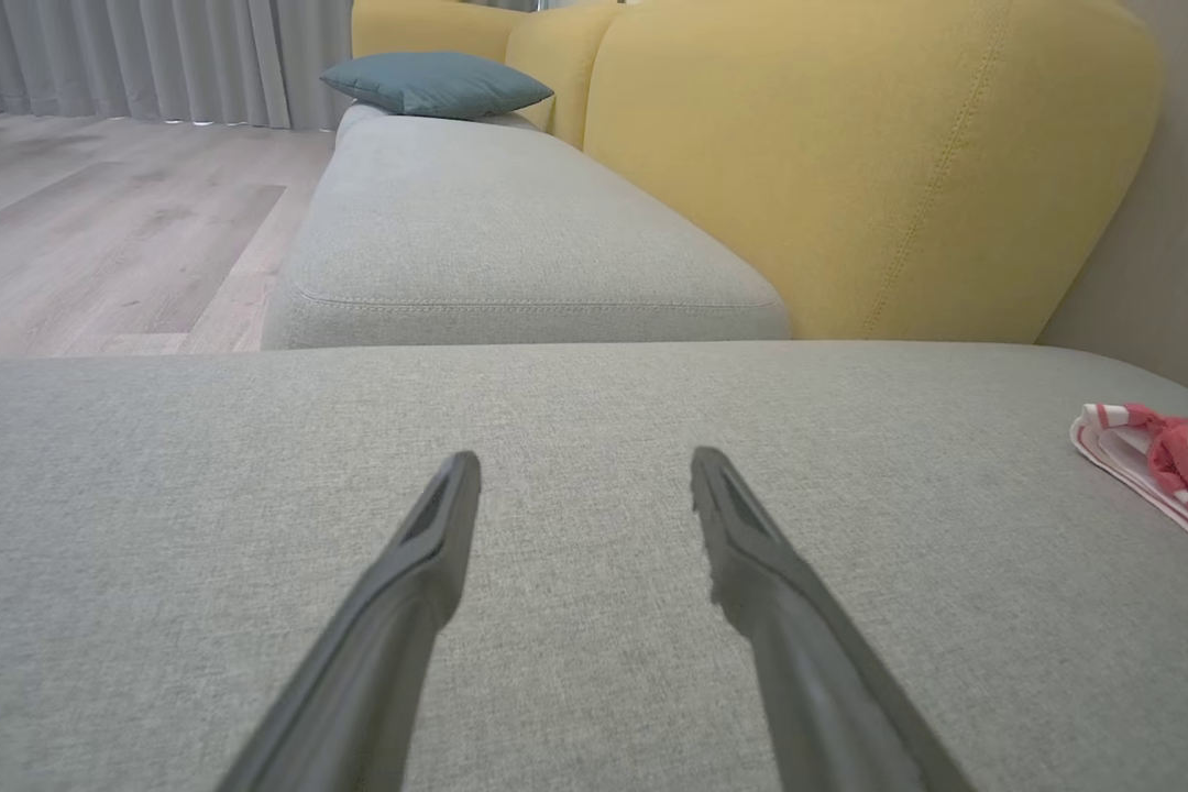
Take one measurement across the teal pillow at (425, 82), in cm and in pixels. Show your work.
Real span ≈ 65.1 cm
Edge pixels: (323, 74), (552, 93)
Span in the image = √((552 - 323)² + (93 - 74)²) = 230 px
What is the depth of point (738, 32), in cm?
78.3
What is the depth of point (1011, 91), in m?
0.46
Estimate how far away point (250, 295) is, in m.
1.18
